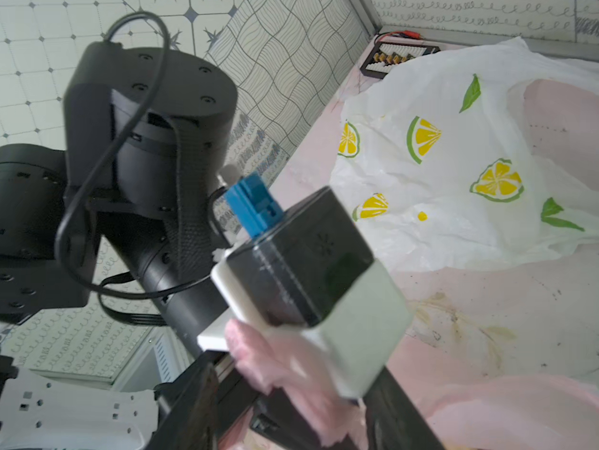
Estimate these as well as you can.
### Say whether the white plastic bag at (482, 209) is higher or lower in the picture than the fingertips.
higher

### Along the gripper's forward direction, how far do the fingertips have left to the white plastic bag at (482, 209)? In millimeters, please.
256

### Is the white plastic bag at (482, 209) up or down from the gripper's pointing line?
down

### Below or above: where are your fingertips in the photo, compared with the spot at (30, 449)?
above

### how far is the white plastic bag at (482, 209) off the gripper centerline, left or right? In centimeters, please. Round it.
right by 22

